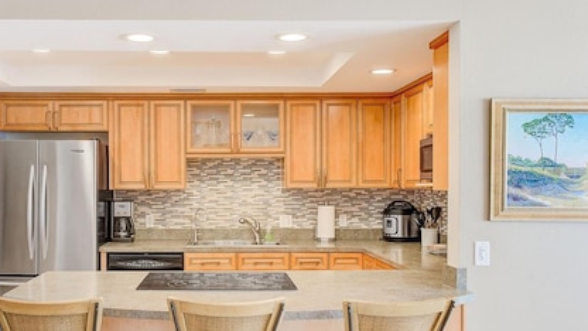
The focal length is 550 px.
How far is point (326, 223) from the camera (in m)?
4.945
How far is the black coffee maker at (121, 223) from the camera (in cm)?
498.4
